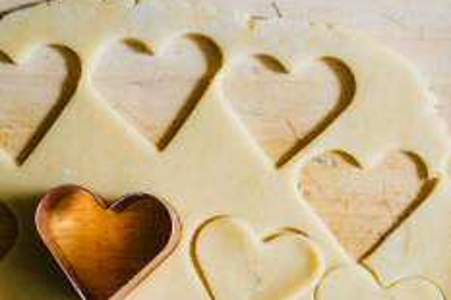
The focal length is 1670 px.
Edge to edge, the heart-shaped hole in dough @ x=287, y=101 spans 5cm.
